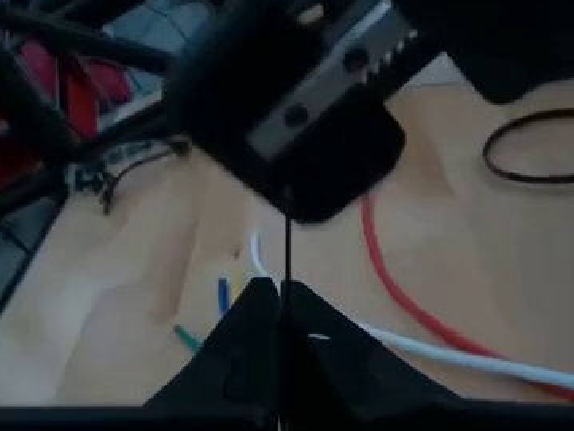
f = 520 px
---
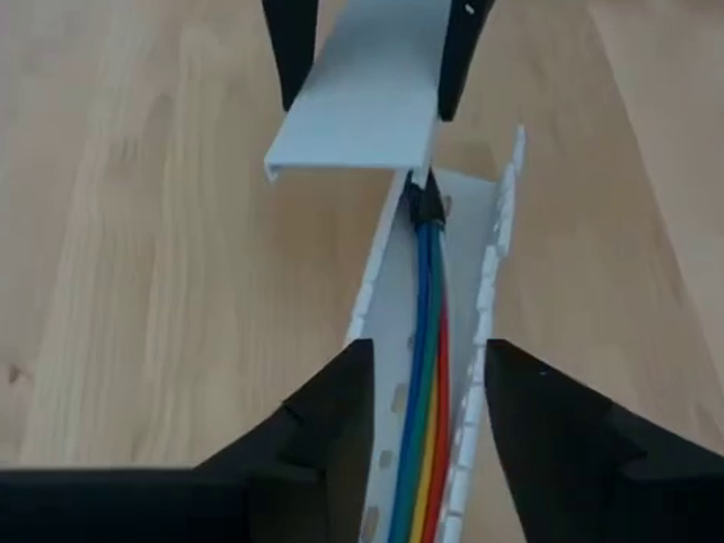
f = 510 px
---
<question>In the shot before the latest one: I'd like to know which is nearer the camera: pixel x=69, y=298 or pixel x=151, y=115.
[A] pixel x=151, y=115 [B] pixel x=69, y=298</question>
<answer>[B] pixel x=69, y=298</answer>
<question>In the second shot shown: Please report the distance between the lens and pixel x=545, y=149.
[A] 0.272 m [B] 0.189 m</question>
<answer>[A] 0.272 m</answer>
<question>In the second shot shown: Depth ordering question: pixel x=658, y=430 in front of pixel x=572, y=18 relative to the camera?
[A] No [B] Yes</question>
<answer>[B] Yes</answer>
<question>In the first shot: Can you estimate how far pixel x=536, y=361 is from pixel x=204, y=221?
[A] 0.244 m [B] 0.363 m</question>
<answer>[A] 0.244 m</answer>
